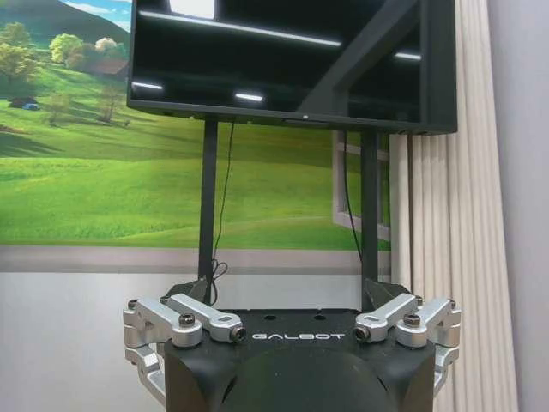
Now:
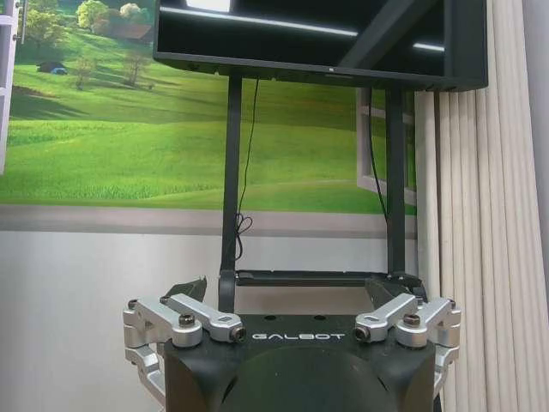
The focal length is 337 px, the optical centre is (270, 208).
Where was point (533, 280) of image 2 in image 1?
[500, 317]
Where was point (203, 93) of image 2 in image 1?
[180, 130]
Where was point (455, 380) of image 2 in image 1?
out of view
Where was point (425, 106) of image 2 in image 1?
[399, 147]
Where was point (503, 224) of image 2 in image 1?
[471, 263]
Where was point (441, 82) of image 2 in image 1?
[413, 128]
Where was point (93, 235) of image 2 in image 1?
[67, 275]
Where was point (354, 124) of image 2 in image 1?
[330, 161]
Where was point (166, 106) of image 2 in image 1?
[142, 143]
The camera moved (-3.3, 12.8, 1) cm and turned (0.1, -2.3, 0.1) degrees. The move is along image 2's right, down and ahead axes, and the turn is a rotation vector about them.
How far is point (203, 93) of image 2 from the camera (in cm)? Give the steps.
Same point in image 1: (180, 130)
Lens distortion: small
Corrected for the turn = (180, 130) rotated by (-0.1, 2.3, -0.1) degrees = (194, 132)
Parallax in y = 132 - 93 = 39 px
Pixels from centre = 132 - 208 = -76 px
Depth = (focal length * move down - pixels from centre * move ahead) / parallax = (337 * 12.8 - (-76) * 1) / 39 = (4313.6 - (-76)) / 39 = 4389.6 / 39 = 112.6 cm
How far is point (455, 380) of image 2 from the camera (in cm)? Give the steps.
Same point in image 1: out of view, so can't triangulate
Depth: about 97.0 cm
